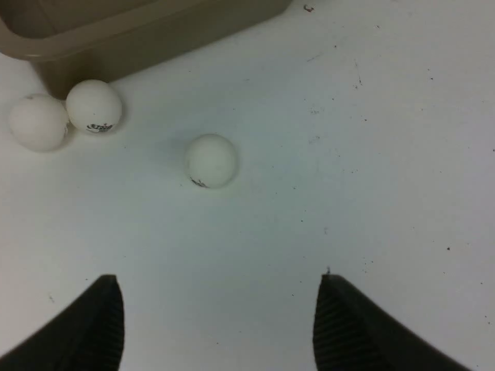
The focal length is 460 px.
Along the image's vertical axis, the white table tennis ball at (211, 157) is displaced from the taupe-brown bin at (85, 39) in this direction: down.
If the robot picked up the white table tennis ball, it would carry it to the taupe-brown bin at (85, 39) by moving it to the left in the frame.
